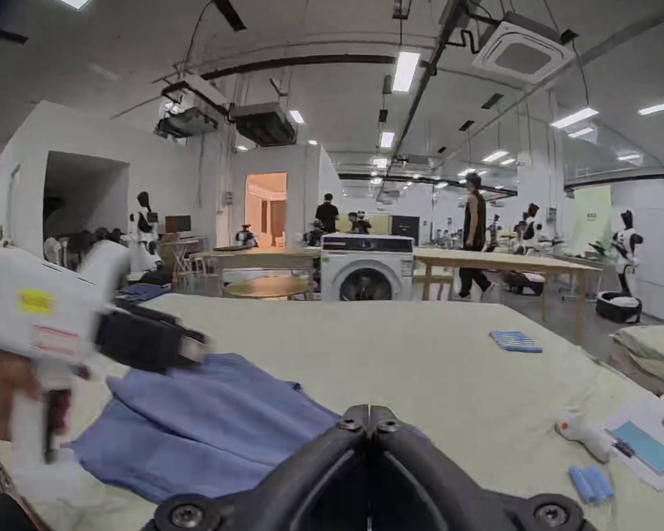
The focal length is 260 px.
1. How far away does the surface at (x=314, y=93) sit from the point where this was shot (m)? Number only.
7.08
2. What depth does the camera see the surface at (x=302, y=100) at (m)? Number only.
7.47
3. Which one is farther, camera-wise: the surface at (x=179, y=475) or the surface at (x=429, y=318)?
surface at (x=429, y=318)
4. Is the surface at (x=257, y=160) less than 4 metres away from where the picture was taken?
Nope
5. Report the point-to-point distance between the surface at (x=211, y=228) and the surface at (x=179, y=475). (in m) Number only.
6.45
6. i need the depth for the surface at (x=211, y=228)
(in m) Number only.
5.98
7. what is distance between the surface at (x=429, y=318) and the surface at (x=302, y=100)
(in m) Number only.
8.67
